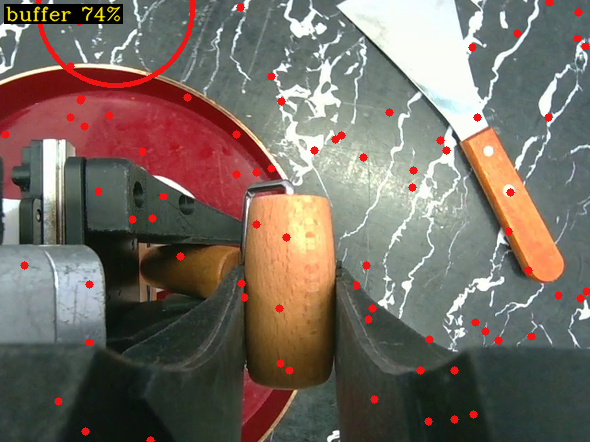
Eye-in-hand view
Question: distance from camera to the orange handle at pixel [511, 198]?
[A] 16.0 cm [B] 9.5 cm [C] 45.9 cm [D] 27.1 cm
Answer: D

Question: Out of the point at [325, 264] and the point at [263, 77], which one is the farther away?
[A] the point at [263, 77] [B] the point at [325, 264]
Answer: A

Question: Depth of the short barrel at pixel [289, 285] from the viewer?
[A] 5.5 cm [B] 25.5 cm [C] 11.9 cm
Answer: C

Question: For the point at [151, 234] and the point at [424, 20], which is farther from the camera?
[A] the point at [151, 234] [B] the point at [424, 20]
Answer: B

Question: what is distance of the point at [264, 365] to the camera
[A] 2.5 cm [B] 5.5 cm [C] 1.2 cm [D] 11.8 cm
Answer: D

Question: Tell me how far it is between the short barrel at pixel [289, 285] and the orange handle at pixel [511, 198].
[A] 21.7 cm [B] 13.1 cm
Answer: A

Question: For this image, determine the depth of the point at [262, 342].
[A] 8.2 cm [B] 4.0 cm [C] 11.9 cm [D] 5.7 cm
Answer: C

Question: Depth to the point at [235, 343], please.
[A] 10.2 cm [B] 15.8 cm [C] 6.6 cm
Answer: A

